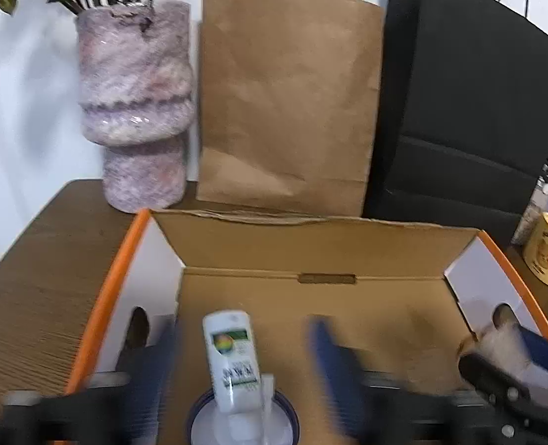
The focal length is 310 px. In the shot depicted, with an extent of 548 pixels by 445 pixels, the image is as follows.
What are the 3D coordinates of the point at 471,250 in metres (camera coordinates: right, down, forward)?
(0.208, 0.026, 0.271)

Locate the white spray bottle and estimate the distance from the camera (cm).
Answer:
(232, 364), 15.2 cm

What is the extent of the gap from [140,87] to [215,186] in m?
0.154

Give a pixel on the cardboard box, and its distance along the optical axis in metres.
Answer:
(295, 245), 0.259 metres

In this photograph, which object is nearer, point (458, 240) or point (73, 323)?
point (73, 323)

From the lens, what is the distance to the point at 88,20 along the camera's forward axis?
194 millimetres

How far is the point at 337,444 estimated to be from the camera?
0.510 feet

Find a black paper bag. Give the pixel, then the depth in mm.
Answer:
[469, 116], 273 mm

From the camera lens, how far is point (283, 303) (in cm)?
25.2

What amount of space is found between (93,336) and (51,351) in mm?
105

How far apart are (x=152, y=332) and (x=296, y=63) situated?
28.6 centimetres

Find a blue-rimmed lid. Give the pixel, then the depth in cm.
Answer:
(206, 441), 14.5 cm

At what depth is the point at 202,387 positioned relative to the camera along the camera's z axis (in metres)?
0.178

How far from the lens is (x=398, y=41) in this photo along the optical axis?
0.880 ft

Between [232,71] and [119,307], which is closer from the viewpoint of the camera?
[119,307]

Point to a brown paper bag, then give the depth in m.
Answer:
(285, 96), 0.309 m

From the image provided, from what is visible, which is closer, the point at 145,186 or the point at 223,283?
the point at 223,283

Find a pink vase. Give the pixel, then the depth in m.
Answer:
(134, 111), 0.255 m

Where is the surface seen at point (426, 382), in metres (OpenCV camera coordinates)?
(0.126, 0.123, 0.197)

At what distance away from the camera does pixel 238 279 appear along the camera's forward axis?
266mm

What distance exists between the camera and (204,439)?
14.7 cm

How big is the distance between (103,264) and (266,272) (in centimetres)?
15.9

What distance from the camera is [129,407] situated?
0.064 metres
